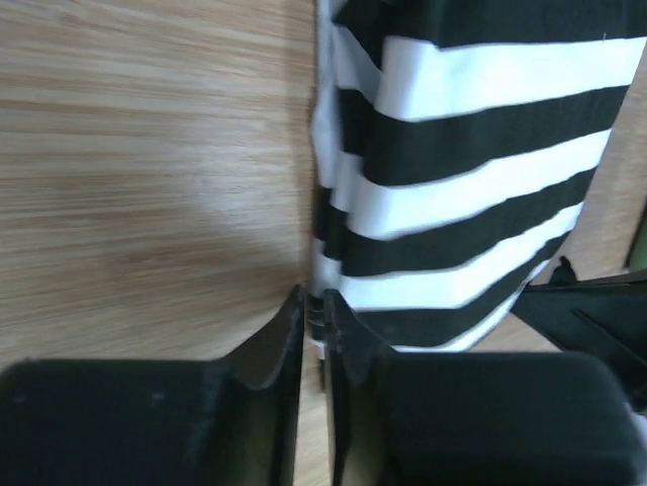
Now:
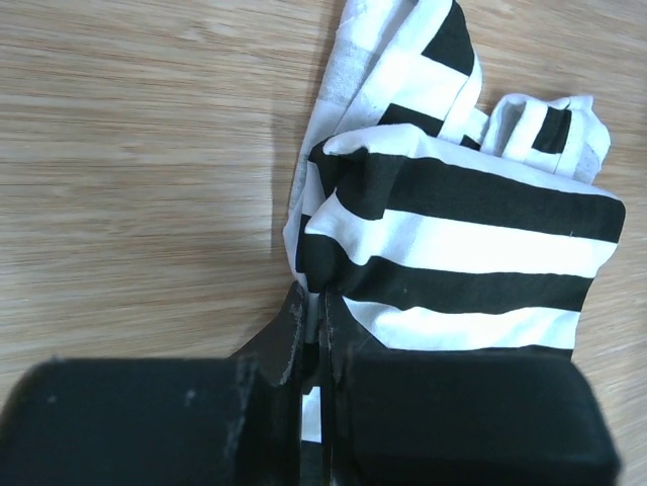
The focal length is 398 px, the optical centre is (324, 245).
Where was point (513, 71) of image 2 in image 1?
hidden
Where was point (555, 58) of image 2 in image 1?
hidden
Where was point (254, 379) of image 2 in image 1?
on the gripper
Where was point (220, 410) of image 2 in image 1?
on the gripper
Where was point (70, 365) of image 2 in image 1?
on the gripper
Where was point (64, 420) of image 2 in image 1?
on the gripper
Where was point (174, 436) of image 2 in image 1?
on the gripper
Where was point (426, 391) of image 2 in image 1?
on the gripper
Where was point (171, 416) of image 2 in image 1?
on the gripper
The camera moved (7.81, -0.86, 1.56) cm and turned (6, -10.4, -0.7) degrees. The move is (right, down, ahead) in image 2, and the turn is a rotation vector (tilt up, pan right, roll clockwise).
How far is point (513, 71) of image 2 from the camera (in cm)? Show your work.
Same point in image 1: hidden, so can't triangulate
Estimated depth ≈ 17.2 cm
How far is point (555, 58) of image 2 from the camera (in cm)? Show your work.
Same point in image 1: hidden, so can't triangulate
Estimated depth ≈ 18.1 cm
